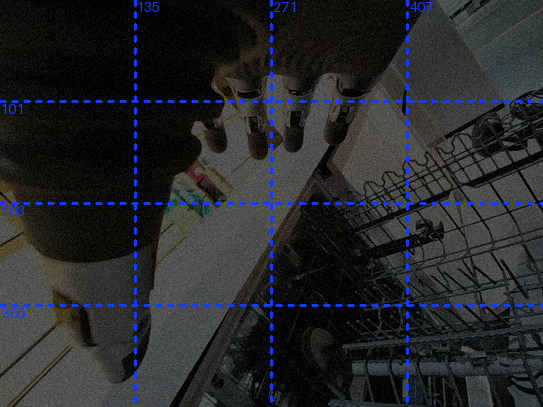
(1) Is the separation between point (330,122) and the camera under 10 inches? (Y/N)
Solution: Y.
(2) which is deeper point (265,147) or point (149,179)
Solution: Point (265,147).
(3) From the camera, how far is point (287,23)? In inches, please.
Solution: 3 inches.
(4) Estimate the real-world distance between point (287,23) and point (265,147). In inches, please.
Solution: 5 inches.
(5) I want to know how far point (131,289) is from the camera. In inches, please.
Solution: 3 inches.
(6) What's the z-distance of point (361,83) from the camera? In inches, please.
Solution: 5 inches.
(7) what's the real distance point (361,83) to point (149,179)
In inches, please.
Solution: 4 inches.
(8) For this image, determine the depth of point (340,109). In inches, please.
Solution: 6 inches.
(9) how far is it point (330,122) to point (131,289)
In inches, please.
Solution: 6 inches.
